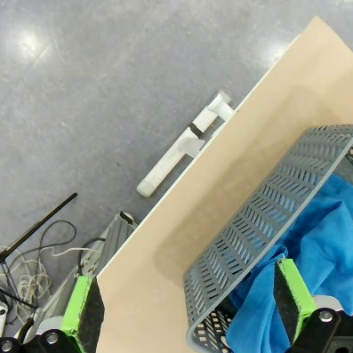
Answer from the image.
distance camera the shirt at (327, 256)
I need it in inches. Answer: 12.8 inches.
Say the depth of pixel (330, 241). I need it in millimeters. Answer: 322 millimeters.
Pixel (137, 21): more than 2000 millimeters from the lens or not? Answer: No.
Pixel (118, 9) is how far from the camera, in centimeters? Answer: 114.5 centimeters.
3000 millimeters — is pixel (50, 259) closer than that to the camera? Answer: Yes.
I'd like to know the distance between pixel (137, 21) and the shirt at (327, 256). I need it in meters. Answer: 1.138 meters.
